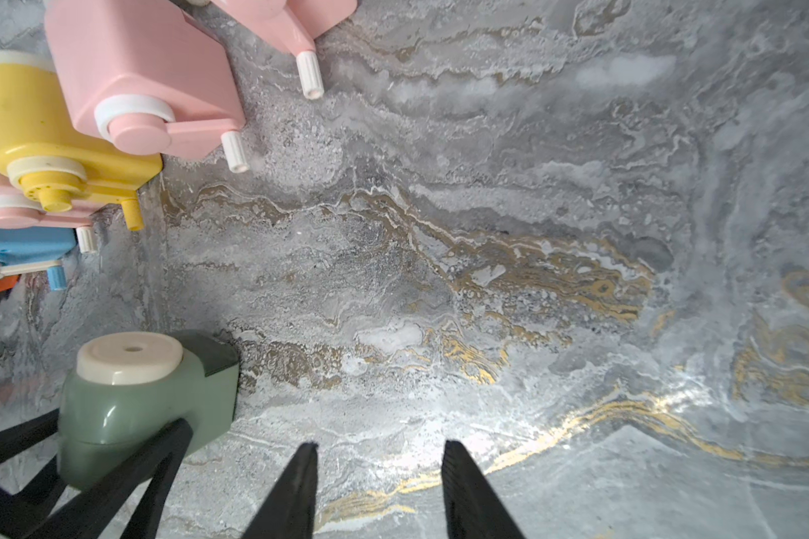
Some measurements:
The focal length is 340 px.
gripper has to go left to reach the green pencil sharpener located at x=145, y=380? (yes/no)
yes
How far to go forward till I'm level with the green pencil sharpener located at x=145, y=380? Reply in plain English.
In the pointing direction, the distance still to close between the jaws and the green pencil sharpener located at x=145, y=380 is 7.7 centimeters.
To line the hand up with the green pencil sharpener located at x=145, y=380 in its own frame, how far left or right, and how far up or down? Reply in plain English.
The in-plane displacement from the gripper axis to the green pencil sharpener located at x=145, y=380 amounts to 13.2 centimeters left and 4.6 centimeters down.
